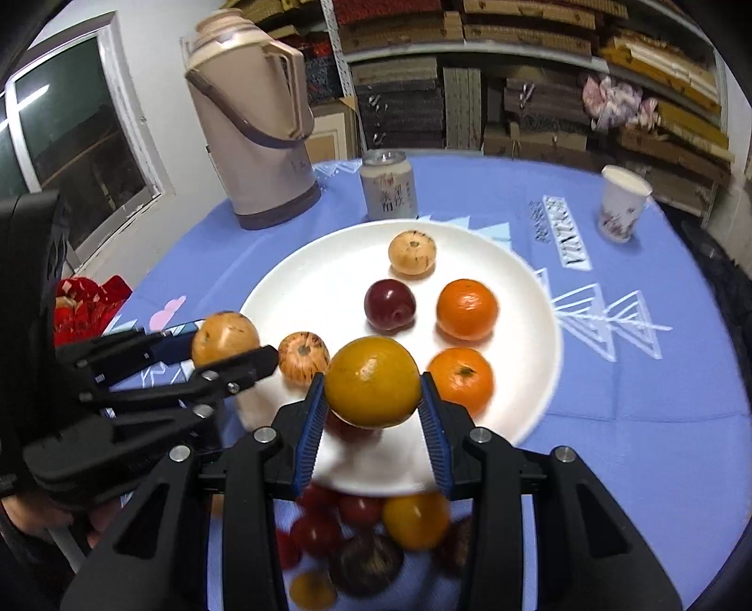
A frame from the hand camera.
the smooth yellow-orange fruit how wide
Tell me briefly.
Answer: 3.5 cm, roughly.
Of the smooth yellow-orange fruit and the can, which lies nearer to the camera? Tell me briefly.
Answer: The smooth yellow-orange fruit, I think.
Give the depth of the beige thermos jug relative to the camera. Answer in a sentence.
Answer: The beige thermos jug sits about 30.1 cm away.
